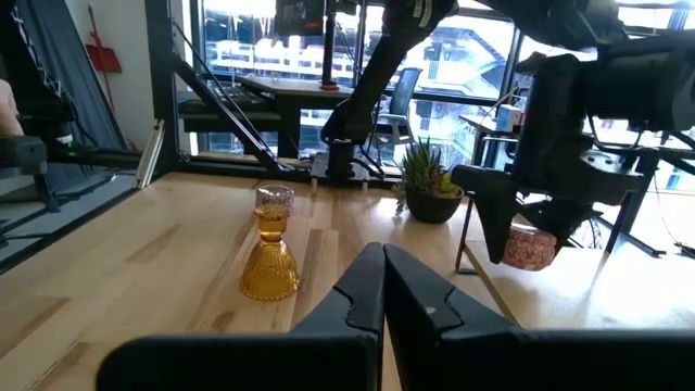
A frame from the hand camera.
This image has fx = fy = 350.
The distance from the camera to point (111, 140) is 107.6 in.
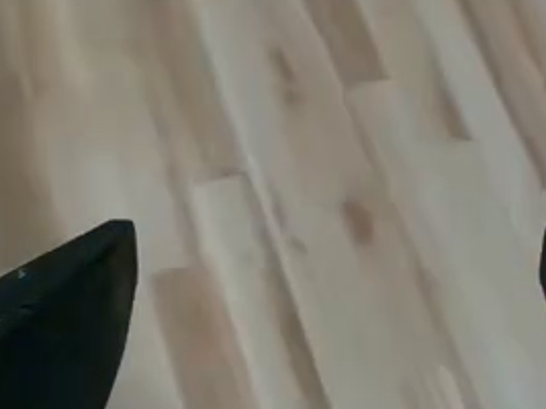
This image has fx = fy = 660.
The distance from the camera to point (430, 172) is 19.7 in.
